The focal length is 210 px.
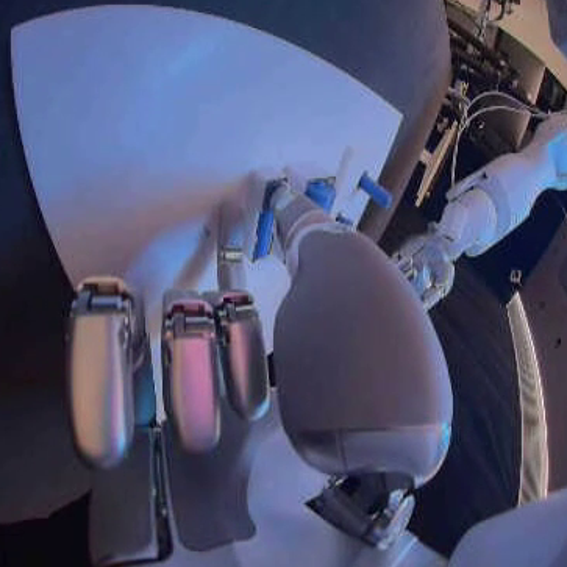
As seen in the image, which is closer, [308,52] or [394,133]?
[308,52]

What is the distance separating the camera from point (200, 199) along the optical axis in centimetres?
11.1

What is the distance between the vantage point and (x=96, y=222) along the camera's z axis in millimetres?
71

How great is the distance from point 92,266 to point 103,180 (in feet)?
0.121

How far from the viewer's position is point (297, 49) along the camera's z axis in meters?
0.096

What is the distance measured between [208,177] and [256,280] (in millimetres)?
111

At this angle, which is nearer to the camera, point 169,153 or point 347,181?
point 169,153

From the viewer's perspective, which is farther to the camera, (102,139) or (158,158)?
(158,158)

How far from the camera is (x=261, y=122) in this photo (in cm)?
11.2

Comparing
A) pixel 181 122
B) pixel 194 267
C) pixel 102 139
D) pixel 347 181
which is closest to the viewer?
pixel 102 139

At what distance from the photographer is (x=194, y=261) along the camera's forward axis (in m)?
0.133

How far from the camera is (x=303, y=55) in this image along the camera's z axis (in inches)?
4.00

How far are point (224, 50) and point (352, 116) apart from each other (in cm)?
14.4

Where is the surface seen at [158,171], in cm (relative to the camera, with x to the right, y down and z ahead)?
(-5.9, -4.3, 8.3)

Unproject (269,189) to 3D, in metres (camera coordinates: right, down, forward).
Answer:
(-0.009, -0.049, 0.131)

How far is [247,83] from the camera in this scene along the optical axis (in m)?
0.091

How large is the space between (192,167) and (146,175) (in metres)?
0.025

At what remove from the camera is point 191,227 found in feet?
0.381

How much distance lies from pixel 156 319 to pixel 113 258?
5.5 centimetres

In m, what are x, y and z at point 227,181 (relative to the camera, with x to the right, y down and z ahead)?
(-0.034, -0.049, 0.118)

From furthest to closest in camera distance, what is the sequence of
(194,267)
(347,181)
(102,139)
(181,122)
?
(347,181) → (194,267) → (181,122) → (102,139)

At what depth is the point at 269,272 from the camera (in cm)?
22.1

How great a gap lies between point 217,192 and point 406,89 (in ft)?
1.017
